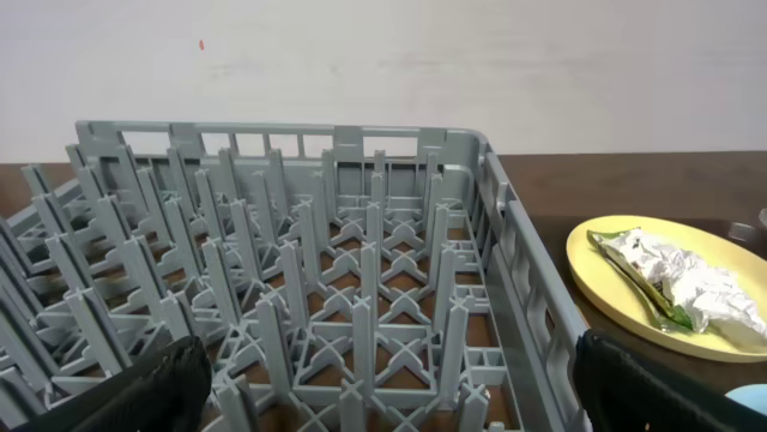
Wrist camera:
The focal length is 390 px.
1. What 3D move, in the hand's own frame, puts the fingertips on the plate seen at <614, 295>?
Right by 19.9 cm; down by 13.9 cm; forward by 20.3 cm
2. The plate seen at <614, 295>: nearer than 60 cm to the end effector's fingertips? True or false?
True
